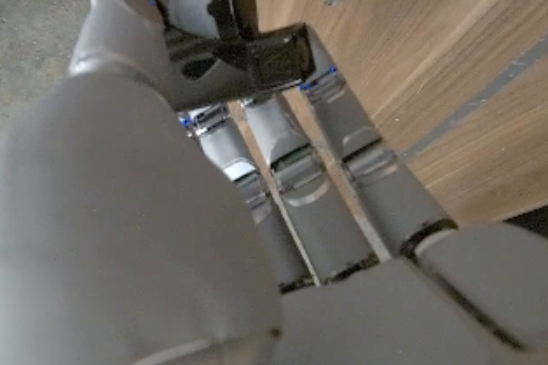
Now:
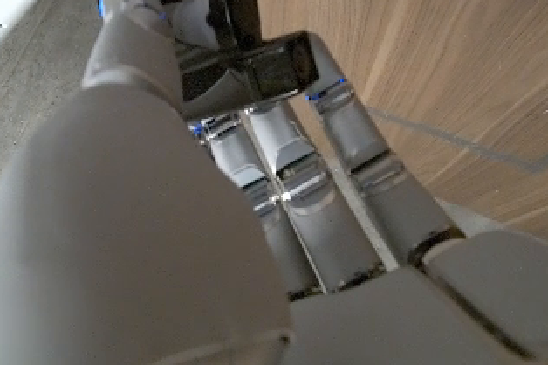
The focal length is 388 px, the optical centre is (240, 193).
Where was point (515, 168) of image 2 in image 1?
hidden
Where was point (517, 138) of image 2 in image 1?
hidden
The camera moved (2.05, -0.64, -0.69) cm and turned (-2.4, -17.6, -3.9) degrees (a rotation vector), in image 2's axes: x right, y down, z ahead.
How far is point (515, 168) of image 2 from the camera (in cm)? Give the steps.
In image 1: hidden, so can't triangulate
Depth by eye ≈ 53.6 cm
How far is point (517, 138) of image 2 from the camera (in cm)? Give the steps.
In image 1: hidden, so can't triangulate
Depth by eye ≈ 48.5 cm
